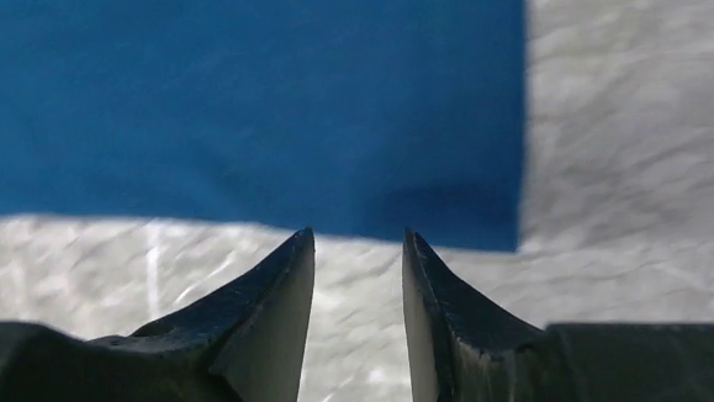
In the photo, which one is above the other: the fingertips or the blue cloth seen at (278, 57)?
The blue cloth seen at (278, 57) appears above the fingertips in the photo.
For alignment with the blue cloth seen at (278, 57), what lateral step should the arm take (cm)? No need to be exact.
3 centimeters to the left to line up with the blue cloth seen at (278, 57).
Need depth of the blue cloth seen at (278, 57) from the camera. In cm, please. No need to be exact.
I'd say 17 centimeters.
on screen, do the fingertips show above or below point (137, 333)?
The fingertips appear above point (137, 333) in the photo.
